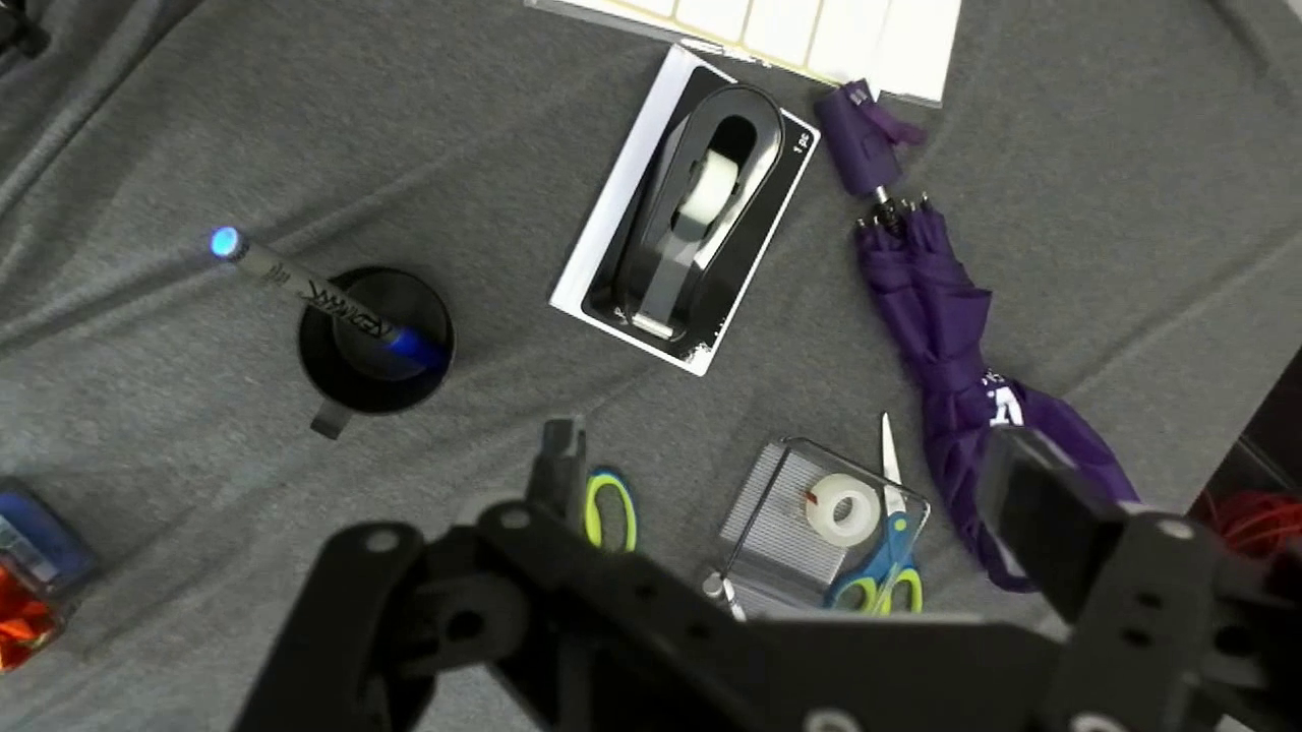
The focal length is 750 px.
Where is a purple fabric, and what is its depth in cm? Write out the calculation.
Location: (866, 133)
Edge pixels: (846, 84), (894, 180)
Size in pixels = sqrt((894 - 846)^2 + (180 - 84)^2) = 107 px
Actual size ≈ 7.5 cm
Depth = focal length * actual size / size in pixels = 750 * 7.5 / 107 = 52.6 cm
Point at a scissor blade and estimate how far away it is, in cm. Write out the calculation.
Location: (888, 438)
Edge pixels: (884, 413), (892, 481)
Size in pixels = sqrt((892 - 884)^2 + (481 - 413)^2) = 68 px
Actual size ≈ 5.8 cm
Depth = focal length * actual size / size in pixels = 750 * 5.8 / 68 = 64.0 cm
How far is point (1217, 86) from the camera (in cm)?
63.4
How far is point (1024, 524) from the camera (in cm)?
14.4
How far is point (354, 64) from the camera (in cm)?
47.7
